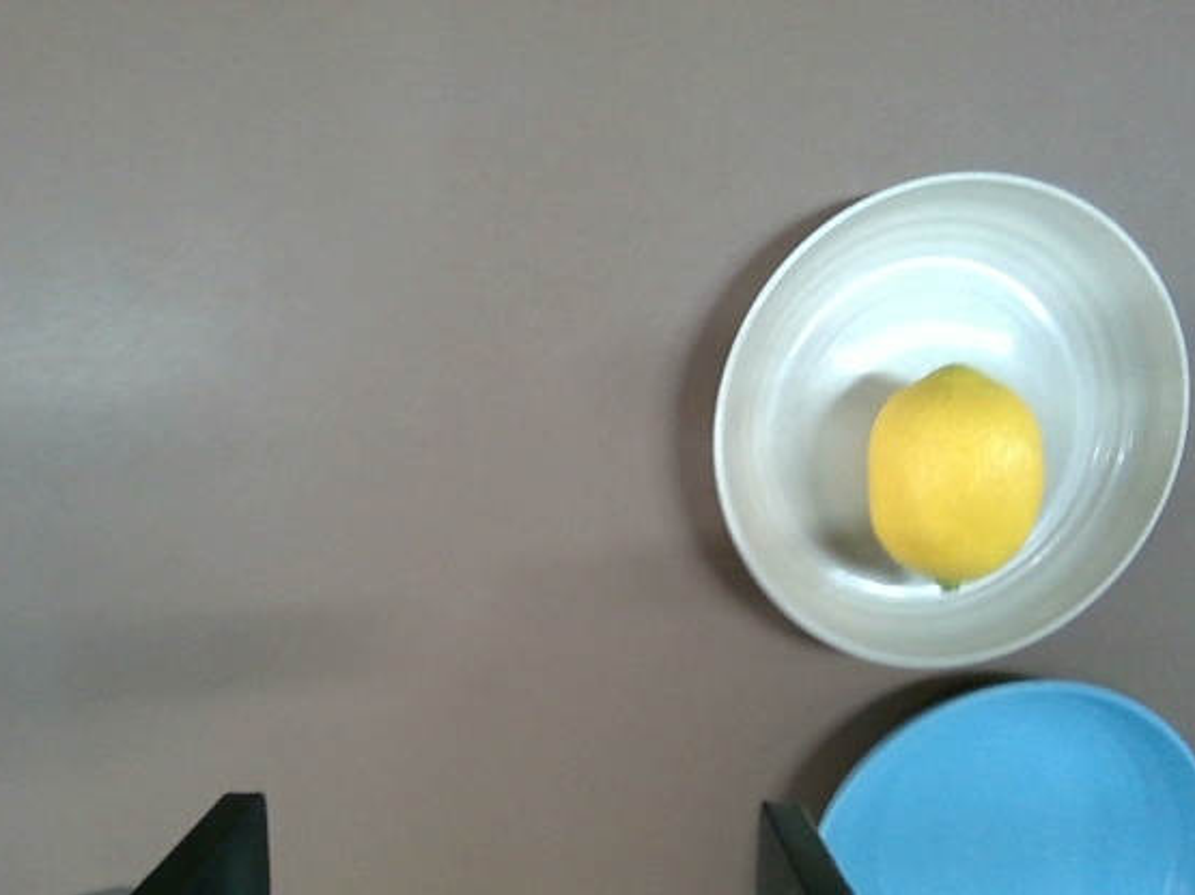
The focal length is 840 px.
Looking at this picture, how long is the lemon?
About 8.5 centimetres
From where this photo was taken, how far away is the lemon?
About 30.0 centimetres
